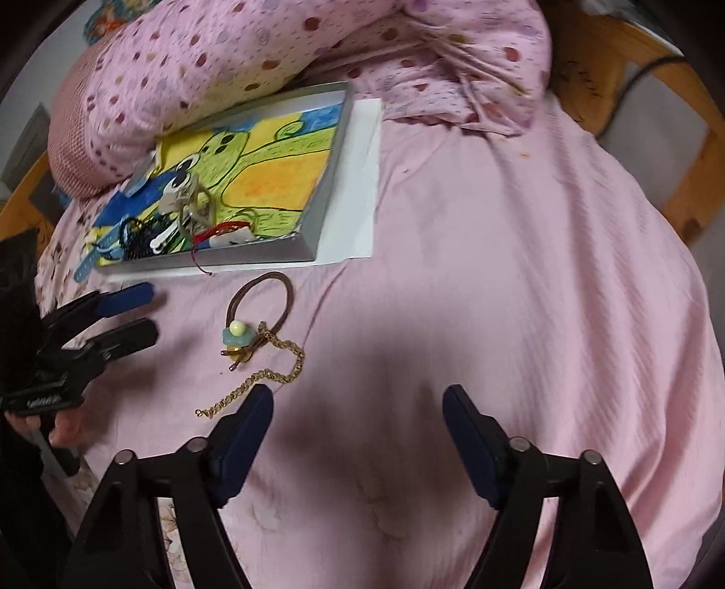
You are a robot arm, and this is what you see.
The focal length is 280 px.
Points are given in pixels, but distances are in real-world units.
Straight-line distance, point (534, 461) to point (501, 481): 0.012 m.
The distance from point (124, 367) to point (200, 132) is 0.350 m.
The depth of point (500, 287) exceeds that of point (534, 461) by 0.093 m.
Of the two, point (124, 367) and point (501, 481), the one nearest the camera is point (501, 481).
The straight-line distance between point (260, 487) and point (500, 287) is 0.189 m.
